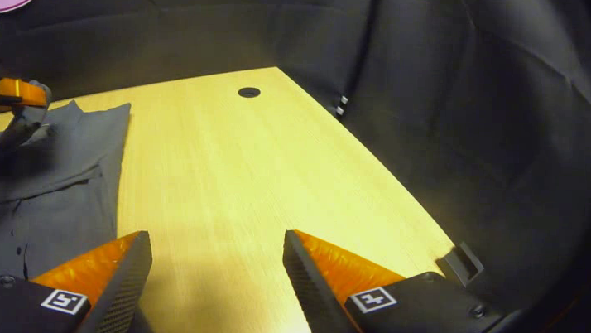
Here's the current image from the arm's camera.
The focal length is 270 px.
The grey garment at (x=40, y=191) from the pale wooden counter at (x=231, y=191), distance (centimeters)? 33.1 cm
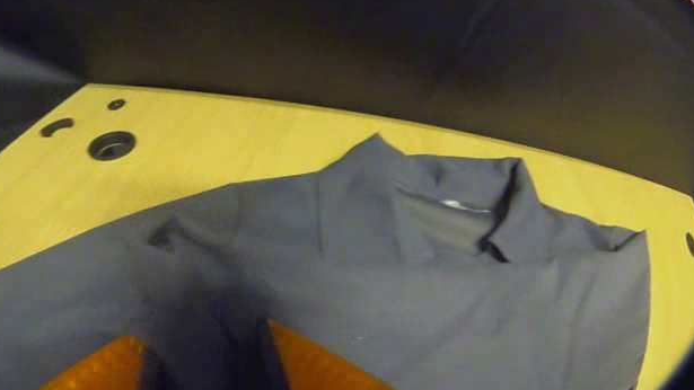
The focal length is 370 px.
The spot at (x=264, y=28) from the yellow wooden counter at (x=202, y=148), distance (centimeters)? 15.8 cm
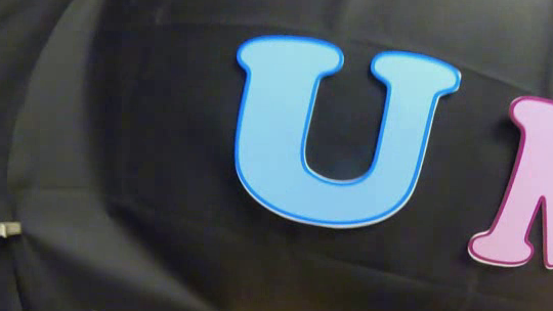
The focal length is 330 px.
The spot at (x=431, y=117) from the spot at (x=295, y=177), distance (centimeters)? 23.2 cm
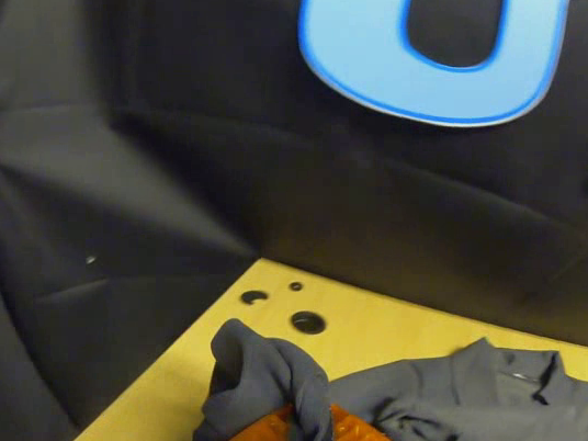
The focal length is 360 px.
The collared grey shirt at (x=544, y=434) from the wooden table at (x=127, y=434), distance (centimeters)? 50.1 cm
